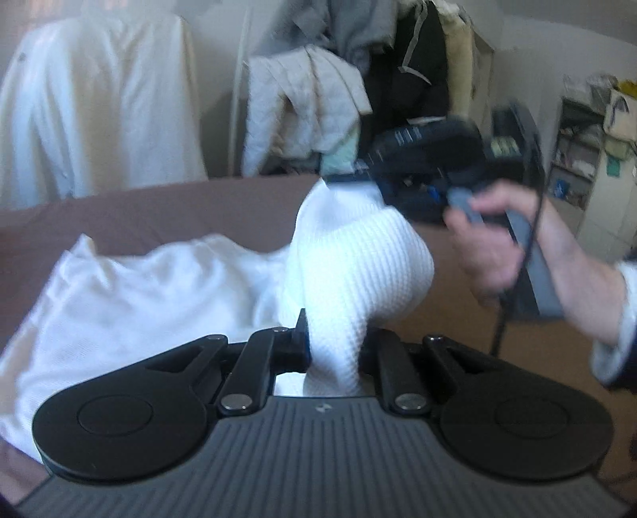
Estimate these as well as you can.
whether the surface at (514,222) is farther from the viewer than the surface at (198,108)
Answer: no
Is the distance from the camera to the surface at (226,147) greater than the distance to the surface at (350,261)?
Answer: yes
Which lies at the greater depth: the surface at (239,96) or the surface at (364,339)?
Answer: surface at (239,96)
Guess how far the surface at (248,90) is from the lens. Answer in cm. Round it. Number only.
Answer: 103
